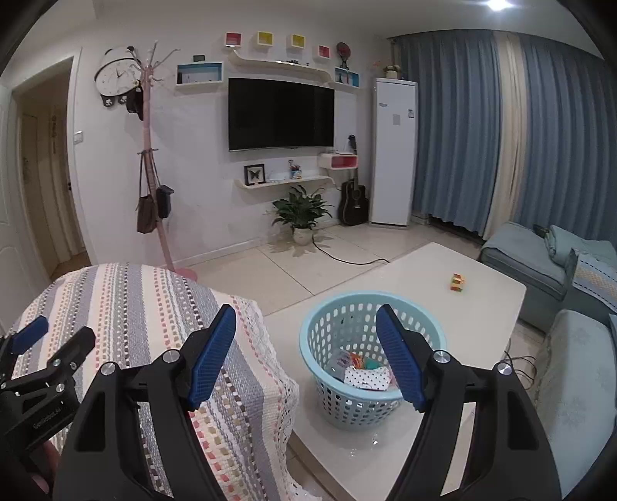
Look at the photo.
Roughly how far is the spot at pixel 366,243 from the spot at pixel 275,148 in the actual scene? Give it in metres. 1.227 metres
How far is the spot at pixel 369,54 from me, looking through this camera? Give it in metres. 2.045 metres
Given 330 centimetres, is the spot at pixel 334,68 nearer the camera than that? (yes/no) Yes
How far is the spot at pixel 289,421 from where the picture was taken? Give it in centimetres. 26.3 centimetres
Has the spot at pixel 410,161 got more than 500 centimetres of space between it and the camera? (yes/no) No
